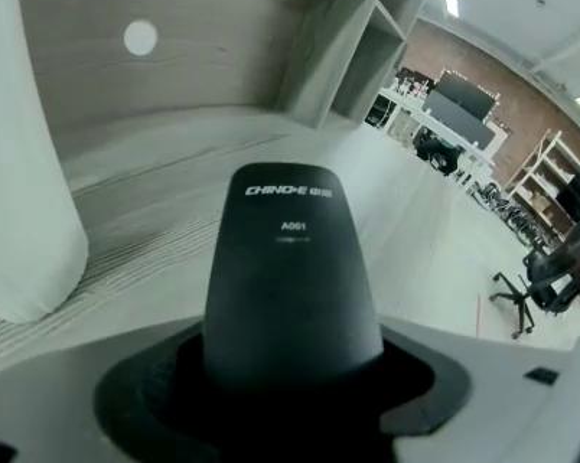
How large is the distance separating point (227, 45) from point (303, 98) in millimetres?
184

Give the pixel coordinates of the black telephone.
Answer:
(293,274)

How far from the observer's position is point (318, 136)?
0.39 meters

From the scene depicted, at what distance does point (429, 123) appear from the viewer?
1821 mm

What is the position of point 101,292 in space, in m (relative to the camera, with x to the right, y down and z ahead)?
(-0.119, 0.041, 0.111)

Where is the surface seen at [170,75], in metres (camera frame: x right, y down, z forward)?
(-0.175, -0.224, 0.245)

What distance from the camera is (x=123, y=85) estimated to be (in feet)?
0.68

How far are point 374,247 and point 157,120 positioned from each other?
33.2 cm

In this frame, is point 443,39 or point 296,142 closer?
point 296,142

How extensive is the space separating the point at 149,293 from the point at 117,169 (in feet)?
0.46

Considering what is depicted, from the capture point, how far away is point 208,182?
210 millimetres

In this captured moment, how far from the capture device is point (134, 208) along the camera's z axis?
15.9 cm

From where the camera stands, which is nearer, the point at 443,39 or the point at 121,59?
the point at 121,59

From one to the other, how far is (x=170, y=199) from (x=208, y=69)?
252 mm

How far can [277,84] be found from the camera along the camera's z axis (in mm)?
401

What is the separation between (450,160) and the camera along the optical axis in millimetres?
2243

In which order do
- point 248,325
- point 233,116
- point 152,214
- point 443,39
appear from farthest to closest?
point 443,39 > point 233,116 > point 152,214 > point 248,325

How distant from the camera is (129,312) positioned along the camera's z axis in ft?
0.37
